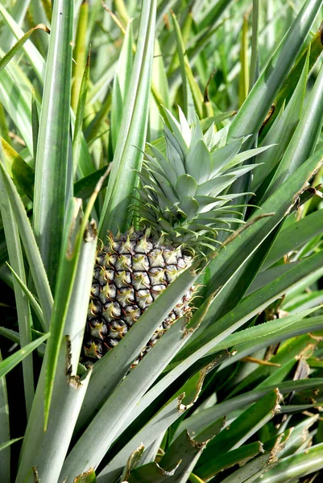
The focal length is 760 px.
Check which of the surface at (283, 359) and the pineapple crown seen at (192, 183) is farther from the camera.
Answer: The surface at (283, 359).
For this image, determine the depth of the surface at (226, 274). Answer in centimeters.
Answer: 85 cm.
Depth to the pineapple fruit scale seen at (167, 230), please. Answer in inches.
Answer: 34 in.
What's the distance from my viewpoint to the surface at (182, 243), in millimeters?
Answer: 853 mm.
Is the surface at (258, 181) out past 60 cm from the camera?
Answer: Yes.
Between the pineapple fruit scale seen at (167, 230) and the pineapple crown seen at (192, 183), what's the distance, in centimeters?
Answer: 7 cm.
